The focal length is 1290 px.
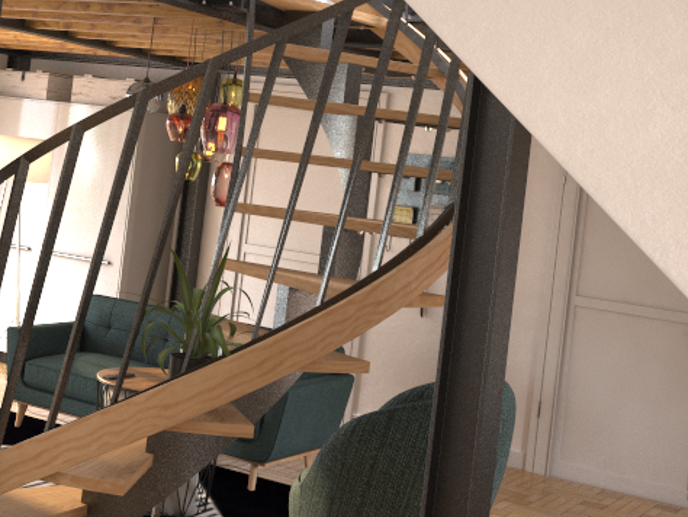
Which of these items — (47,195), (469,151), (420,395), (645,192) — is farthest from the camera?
(47,195)

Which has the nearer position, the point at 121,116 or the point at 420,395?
the point at 420,395

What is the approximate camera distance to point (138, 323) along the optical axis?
4.25 m

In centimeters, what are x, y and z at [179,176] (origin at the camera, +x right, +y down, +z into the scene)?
(-54, -27, 420)

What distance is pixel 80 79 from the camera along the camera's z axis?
934 cm

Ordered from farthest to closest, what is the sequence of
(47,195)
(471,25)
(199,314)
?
(47,195) → (199,314) → (471,25)

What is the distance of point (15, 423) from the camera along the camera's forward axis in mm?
7808

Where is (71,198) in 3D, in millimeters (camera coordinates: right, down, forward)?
(-1988, -438, 9319)

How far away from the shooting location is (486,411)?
3.34 metres

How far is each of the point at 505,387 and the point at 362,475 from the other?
0.71 meters

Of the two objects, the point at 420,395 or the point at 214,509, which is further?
the point at 214,509

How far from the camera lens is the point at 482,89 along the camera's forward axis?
3.36 metres

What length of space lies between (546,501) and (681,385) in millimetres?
1107

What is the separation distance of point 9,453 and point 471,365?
1.75 metres

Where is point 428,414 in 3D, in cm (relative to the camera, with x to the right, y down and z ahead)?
(32, 60, 506)

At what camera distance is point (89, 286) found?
14.0ft

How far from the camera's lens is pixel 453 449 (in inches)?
134

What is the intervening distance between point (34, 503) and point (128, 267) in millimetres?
4580

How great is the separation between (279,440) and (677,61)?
5714mm

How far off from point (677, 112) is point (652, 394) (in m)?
6.90

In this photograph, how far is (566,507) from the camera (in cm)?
750

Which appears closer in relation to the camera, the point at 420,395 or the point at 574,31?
the point at 574,31

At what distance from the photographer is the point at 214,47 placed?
787 cm
